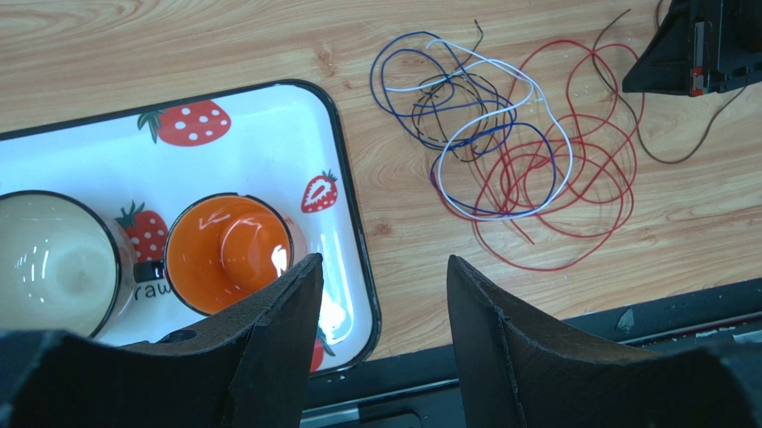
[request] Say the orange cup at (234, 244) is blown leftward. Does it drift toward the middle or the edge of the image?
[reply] the edge
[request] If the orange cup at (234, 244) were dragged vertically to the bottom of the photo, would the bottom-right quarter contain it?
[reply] no
